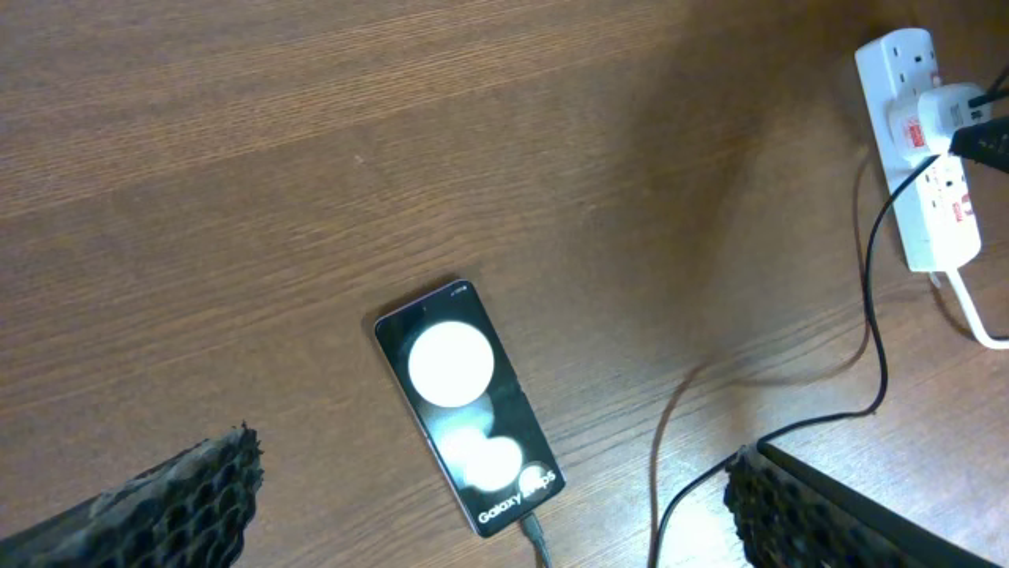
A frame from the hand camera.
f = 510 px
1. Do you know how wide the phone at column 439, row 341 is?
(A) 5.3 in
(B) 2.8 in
(B) 2.8 in
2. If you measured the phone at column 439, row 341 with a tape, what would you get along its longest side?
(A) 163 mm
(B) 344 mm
(A) 163 mm
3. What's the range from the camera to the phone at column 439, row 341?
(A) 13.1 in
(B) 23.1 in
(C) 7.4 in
(A) 13.1 in
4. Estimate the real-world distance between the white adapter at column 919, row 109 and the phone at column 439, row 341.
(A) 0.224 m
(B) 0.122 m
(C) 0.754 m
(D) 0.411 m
(D) 0.411 m
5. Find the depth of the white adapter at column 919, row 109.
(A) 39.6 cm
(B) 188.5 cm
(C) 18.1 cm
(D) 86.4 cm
(A) 39.6 cm
